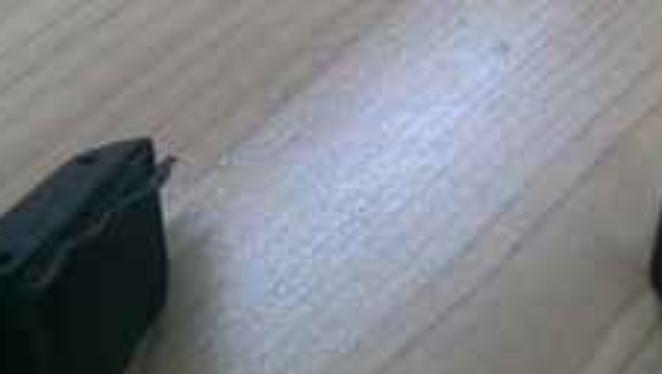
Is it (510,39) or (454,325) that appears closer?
(454,325)

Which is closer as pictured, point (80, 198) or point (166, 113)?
point (80, 198)

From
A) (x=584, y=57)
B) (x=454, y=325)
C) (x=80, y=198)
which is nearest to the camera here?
(x=80, y=198)

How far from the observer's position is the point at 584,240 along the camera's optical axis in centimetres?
10.4

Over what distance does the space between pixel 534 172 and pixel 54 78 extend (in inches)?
3.51

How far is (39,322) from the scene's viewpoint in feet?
0.21

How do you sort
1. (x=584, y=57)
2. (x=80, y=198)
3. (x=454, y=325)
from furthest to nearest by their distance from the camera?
1. (x=584, y=57)
2. (x=454, y=325)
3. (x=80, y=198)

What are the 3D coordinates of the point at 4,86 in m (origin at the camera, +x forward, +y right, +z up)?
(0.121, -0.060, 0.018)

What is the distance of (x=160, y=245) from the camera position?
97 millimetres

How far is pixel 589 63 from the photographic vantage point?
4.68 inches

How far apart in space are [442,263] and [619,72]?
0.171 ft

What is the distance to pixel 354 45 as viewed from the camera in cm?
12.2

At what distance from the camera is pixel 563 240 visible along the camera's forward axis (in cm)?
10.4

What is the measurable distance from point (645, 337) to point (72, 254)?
0.08 meters

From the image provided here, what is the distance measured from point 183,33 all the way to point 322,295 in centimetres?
5.9

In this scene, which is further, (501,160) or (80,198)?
(501,160)

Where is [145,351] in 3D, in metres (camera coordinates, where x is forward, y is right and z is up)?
(0.100, -0.028, -0.025)

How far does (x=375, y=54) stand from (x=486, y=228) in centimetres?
4.0

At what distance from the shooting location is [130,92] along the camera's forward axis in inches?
4.71

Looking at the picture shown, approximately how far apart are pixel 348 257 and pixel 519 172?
0.03 meters

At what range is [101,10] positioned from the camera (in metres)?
0.13

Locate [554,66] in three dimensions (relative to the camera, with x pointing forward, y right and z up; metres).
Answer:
(0.119, 0.043, 0.023)

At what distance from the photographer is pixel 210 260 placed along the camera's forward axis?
0.10 meters
